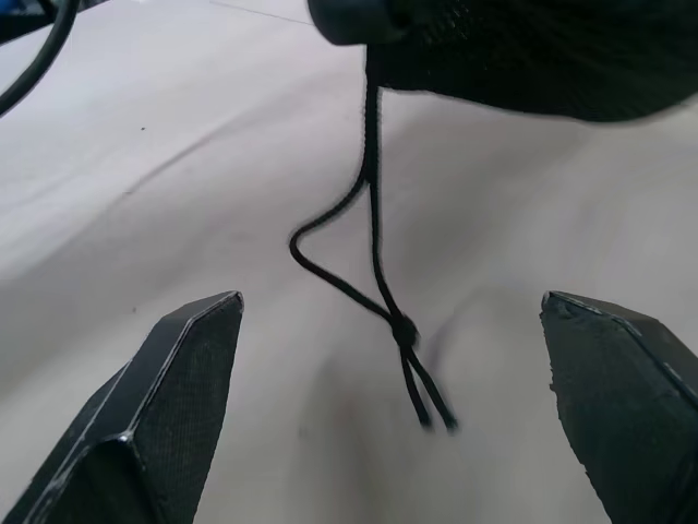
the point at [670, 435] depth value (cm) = 6.0
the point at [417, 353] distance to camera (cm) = 12.6
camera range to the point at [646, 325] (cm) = 7.1
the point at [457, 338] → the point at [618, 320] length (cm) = 5.6
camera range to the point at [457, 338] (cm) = 12.6
